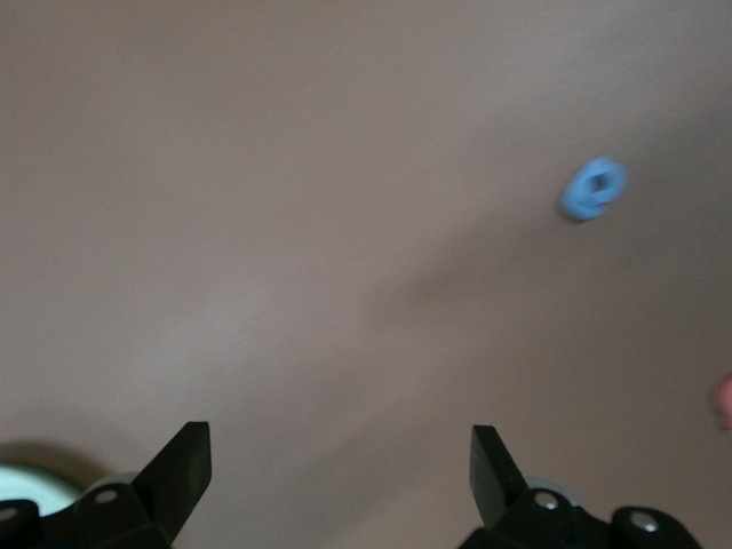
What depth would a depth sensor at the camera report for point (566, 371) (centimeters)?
28.2 cm.
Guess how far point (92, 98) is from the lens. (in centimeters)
29.0 cm.
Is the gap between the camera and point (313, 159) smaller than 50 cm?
Yes.
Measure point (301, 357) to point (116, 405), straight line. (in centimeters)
14.1 cm.
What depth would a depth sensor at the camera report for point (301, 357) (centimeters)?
29.6 cm.
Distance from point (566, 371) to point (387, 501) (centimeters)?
14.9 cm.
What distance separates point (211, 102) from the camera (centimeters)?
28.3 cm.
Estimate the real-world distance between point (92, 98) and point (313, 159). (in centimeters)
15.4 cm.
